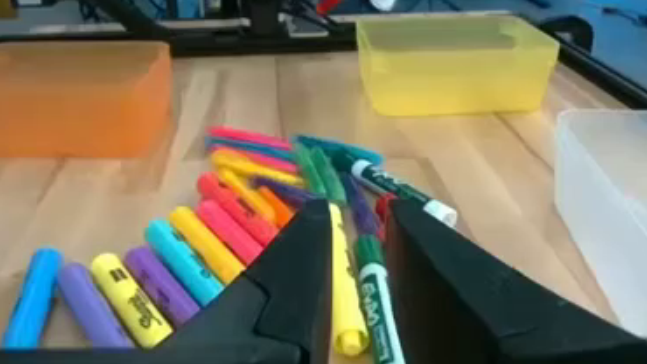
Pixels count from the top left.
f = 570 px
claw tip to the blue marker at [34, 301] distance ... 27 cm
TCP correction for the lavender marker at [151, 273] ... left: 10 cm, down: 14 cm
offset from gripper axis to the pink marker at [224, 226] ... left: 7 cm, down: 13 cm
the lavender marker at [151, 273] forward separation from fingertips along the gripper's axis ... 18 cm
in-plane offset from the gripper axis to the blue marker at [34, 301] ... left: 16 cm, down: 14 cm
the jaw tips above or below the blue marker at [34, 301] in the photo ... above
